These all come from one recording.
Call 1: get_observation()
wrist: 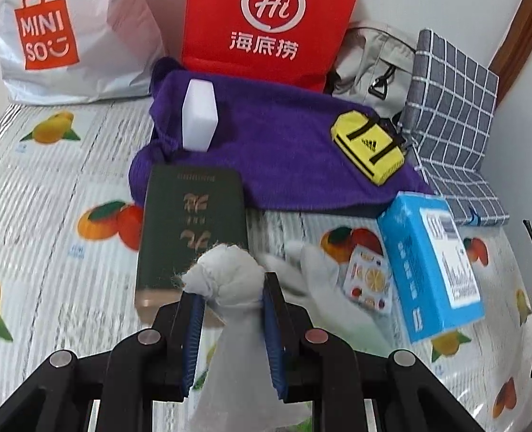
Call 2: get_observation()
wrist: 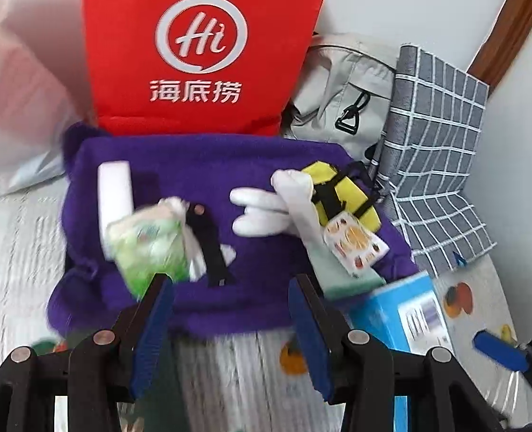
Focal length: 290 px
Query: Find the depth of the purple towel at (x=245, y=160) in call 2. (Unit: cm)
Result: 35.5 centimeters.
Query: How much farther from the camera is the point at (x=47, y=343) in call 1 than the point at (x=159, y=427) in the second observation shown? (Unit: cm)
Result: 3.1 centimeters.
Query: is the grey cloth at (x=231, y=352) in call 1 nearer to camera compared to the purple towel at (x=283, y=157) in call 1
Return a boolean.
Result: True
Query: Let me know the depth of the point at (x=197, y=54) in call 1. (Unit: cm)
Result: 36.7 centimeters.
